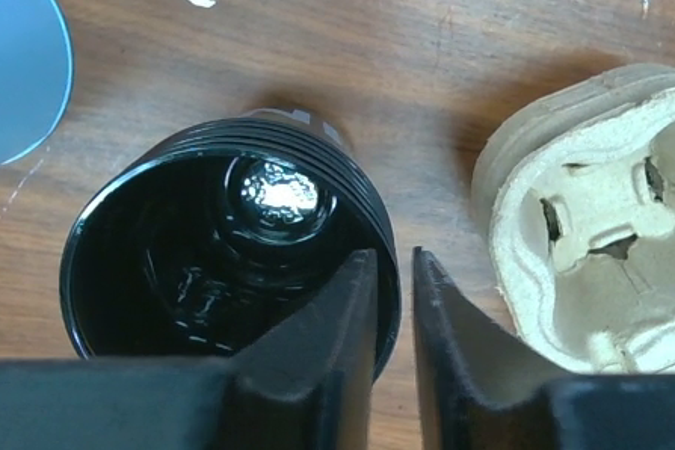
the black cup at [209, 242] left or right of hand ... left
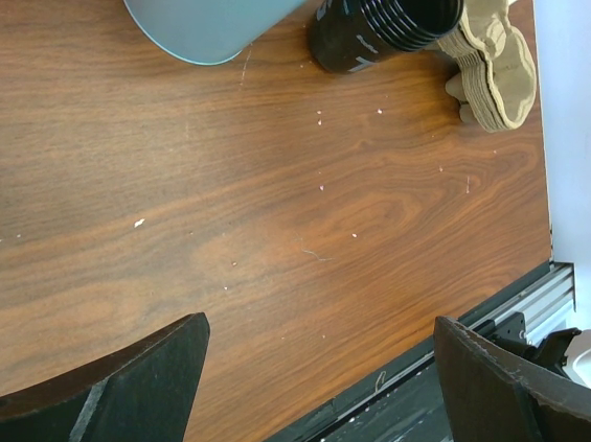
the black cup at [351, 33] left or right of hand ... right
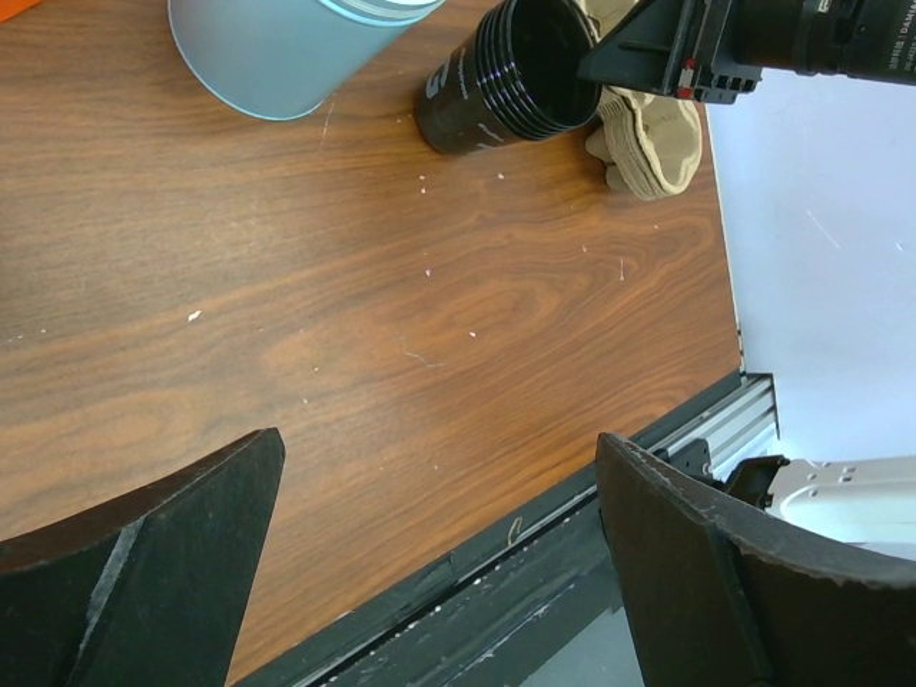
the black cup at [507, 89] left or right of hand ... right
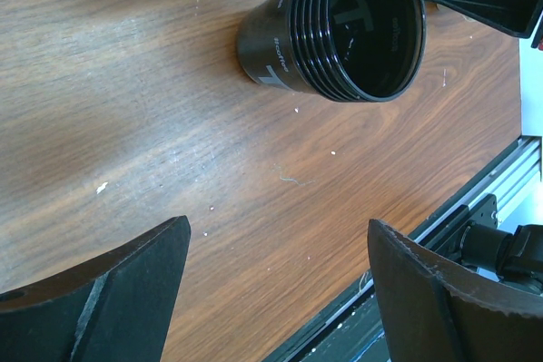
the cup at [361, 38] left or right of hand ... right
